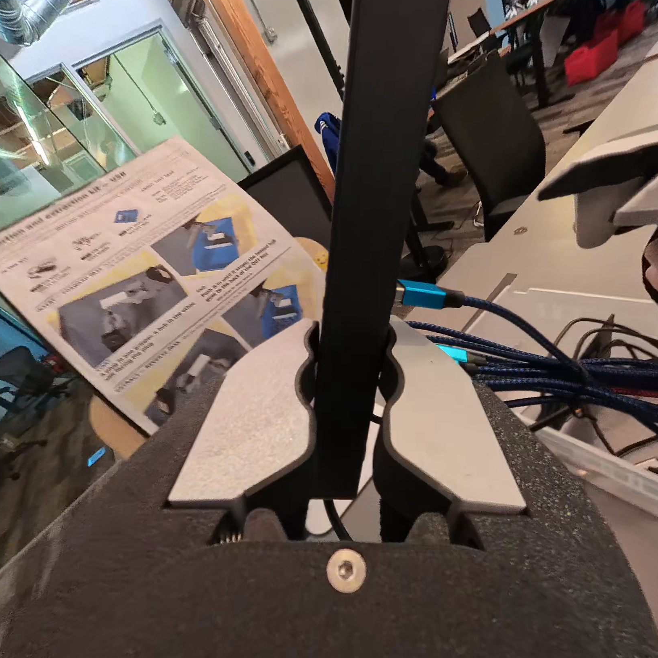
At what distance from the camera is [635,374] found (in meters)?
0.13

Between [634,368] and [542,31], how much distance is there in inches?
215.78

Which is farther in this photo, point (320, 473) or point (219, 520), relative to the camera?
point (320, 473)

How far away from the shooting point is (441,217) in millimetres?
2767

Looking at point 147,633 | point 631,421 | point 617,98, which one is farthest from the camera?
point 617,98

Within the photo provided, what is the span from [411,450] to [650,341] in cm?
46.9

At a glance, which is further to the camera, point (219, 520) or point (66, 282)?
point (66, 282)

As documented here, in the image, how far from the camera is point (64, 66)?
9.735ft

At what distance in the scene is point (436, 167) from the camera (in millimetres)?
3149

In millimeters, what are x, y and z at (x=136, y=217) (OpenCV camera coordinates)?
(-234, -135, 424)

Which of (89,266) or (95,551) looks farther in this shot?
(89,266)

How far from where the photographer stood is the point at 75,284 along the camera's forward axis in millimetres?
385

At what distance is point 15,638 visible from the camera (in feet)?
5.55

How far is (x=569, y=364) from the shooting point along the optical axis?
0.14m

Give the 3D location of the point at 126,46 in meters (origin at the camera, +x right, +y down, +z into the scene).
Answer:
(-1.822, -2.557, 3.220)

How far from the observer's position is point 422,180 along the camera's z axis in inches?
146.76

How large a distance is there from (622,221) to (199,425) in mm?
177

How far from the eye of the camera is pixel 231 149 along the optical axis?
3.95 metres

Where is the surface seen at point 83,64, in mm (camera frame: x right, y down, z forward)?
(-2081, -2251, 3049)

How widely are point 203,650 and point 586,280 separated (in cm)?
72.6

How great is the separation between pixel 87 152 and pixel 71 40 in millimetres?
1175

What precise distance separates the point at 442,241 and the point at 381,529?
237.0cm

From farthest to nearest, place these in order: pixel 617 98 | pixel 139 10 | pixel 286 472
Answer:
pixel 139 10 > pixel 617 98 > pixel 286 472
